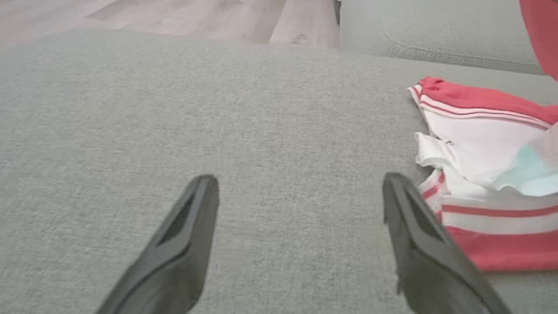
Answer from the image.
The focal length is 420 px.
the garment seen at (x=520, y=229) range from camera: 0.207 metres
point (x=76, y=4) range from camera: 1.759 metres
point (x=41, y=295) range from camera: 0.182 metres
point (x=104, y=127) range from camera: 0.283 metres
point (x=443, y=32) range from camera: 0.644 metres
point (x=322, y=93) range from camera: 0.342 metres
